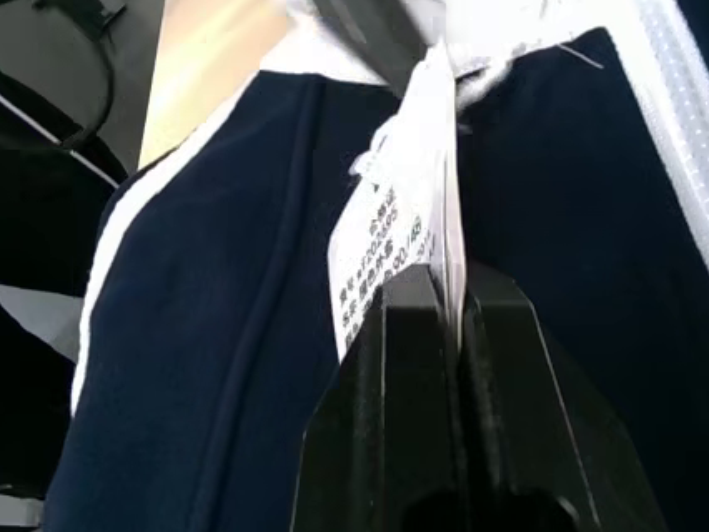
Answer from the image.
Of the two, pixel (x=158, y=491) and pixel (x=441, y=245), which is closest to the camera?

Pixel (x=441, y=245)

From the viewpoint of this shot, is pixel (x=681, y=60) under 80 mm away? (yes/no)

No

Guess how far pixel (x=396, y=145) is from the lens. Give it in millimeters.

121 mm

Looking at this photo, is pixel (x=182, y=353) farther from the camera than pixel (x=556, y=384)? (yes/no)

Yes

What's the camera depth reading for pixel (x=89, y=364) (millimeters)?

171 mm

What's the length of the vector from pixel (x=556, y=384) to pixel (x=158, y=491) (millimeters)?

106 mm

